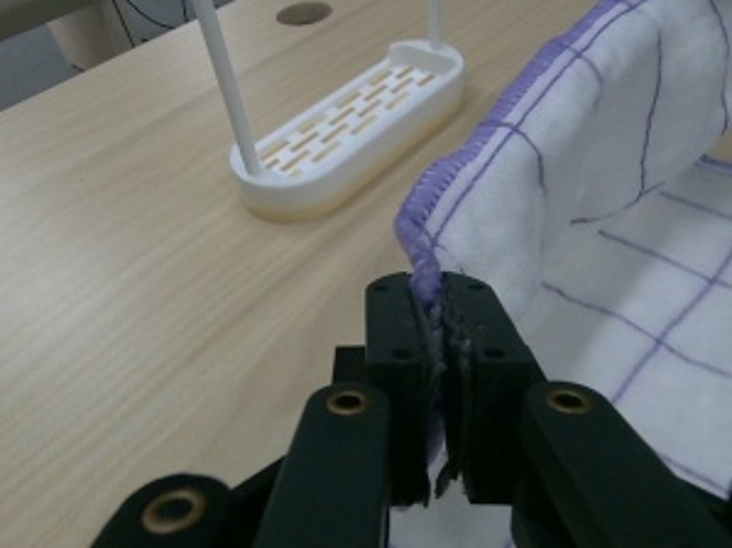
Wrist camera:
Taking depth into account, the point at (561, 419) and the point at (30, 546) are 19.8 centimetres apart.
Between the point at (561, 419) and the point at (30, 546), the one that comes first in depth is the point at (561, 419).
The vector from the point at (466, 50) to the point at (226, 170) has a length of 20.0 centimetres.
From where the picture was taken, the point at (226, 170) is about 32.0 centimetres away.
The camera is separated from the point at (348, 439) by 6.3 centimetres.
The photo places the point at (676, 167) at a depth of 22.2 centimetres.
